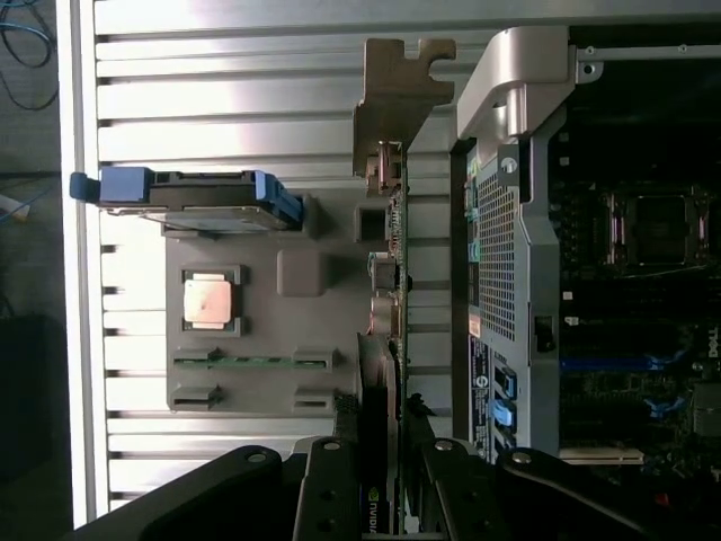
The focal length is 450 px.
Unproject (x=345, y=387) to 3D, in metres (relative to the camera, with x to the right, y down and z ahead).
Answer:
(-0.013, 0.102, 0.407)

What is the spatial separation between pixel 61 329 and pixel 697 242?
1572 millimetres

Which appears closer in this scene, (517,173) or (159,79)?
(517,173)

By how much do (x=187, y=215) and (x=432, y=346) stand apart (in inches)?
9.57

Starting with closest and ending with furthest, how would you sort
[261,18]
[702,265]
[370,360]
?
[370,360] < [702,265] < [261,18]

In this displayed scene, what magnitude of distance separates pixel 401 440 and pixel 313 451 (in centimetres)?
3.5

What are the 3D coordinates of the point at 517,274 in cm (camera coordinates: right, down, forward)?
(9.3, -0.1, 26.0)

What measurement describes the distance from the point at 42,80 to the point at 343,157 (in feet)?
4.759

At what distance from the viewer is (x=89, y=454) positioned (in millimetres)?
426

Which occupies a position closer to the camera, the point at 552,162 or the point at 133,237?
the point at 552,162

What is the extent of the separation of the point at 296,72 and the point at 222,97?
0.243ft

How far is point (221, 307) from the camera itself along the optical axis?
395mm

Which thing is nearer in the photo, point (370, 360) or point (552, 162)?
point (370, 360)

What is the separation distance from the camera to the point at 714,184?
38.2 centimetres

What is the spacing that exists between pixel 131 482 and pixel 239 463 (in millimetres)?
418

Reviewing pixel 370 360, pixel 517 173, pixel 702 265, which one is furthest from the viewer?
pixel 702 265

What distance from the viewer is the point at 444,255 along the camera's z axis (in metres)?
0.411

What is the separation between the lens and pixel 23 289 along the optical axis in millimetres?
1367

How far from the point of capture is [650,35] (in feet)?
0.781

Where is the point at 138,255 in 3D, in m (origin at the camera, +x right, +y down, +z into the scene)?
(-0.212, -0.020, 0.422)

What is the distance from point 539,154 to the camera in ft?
0.837

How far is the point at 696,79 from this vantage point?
28.0 cm

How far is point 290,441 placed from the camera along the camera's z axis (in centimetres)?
41.7
